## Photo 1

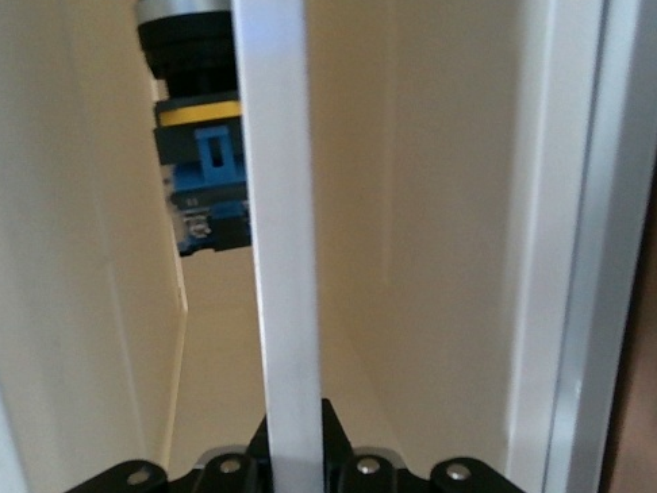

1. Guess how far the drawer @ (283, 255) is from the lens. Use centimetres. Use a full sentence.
Measured from the camera, the drawer @ (283, 255) is 10.3 centimetres away.
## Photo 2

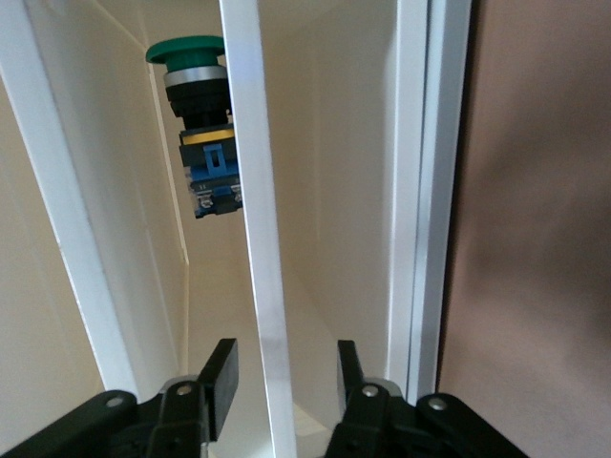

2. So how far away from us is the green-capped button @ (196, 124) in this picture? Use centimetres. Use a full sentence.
The image puts the green-capped button @ (196, 124) at a depth of 16.4 centimetres.
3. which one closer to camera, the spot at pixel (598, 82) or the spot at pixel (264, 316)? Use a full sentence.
Weighing the spot at pixel (598, 82) against the spot at pixel (264, 316) for camera distance, the nearer is the spot at pixel (598, 82).
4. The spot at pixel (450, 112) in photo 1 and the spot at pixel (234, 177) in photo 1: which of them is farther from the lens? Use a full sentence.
Of the spot at pixel (450, 112) in photo 1 and the spot at pixel (234, 177) in photo 1, the more distant from the viewpoint is the spot at pixel (450, 112) in photo 1.
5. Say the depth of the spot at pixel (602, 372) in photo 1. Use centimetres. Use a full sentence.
The spot at pixel (602, 372) in photo 1 is at a depth of 13.5 centimetres.
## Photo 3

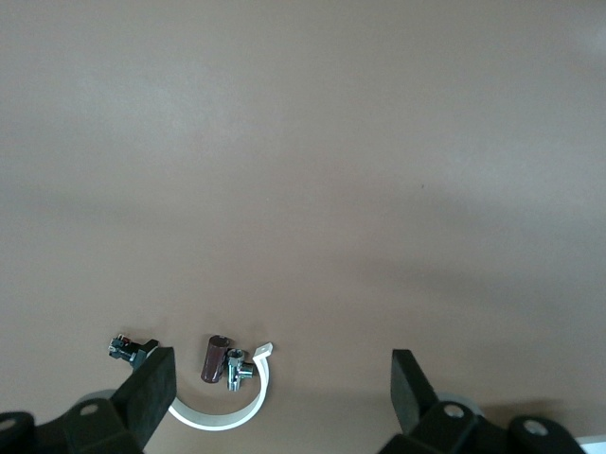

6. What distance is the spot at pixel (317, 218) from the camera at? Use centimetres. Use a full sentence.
The estimated depth of the spot at pixel (317, 218) from the camera is 49.6 centimetres.
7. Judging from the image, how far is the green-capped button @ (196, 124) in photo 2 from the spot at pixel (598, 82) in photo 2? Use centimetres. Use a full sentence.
The distance separating the green-capped button @ (196, 124) in photo 2 and the spot at pixel (598, 82) in photo 2 is roughly 14.5 centimetres.
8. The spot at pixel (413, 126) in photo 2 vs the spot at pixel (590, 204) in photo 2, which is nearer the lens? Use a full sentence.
Of the spot at pixel (413, 126) in photo 2 and the spot at pixel (590, 204) in photo 2, the camera is closer to the spot at pixel (590, 204) in photo 2.
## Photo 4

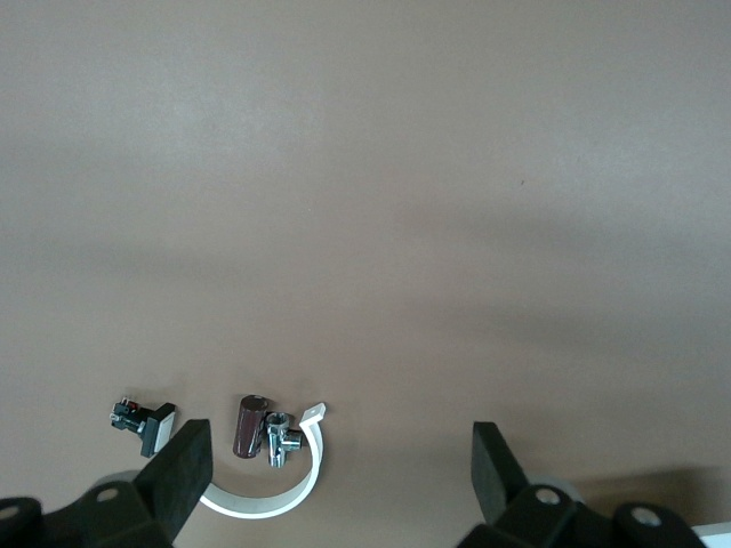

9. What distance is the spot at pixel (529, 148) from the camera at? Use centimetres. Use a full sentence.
The z-distance from the camera to the spot at pixel (529, 148) is 41.3 centimetres.
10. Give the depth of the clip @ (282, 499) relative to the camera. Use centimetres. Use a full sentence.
The estimated depth of the clip @ (282, 499) from the camera is 50.5 centimetres.
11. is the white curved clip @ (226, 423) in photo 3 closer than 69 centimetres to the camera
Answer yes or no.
Yes.
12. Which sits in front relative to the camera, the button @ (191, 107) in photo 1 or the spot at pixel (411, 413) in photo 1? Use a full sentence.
Comparing the button @ (191, 107) in photo 1 and the spot at pixel (411, 413) in photo 1, the smaller distance from the camera belongs to the button @ (191, 107) in photo 1.
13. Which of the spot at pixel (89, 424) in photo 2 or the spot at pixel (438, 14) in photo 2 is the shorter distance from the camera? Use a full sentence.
Between the spot at pixel (89, 424) in photo 2 and the spot at pixel (438, 14) in photo 2, the one closer to the camera is the spot at pixel (89, 424) in photo 2.
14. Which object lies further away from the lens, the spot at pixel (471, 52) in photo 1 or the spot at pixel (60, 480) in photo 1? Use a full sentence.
Of the two, the spot at pixel (471, 52) in photo 1 and the spot at pixel (60, 480) in photo 1, the farther is the spot at pixel (471, 52) in photo 1.
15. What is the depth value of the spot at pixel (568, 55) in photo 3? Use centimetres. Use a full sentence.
Along the camera's viewing axis, the spot at pixel (568, 55) in photo 3 is 44.9 centimetres out.
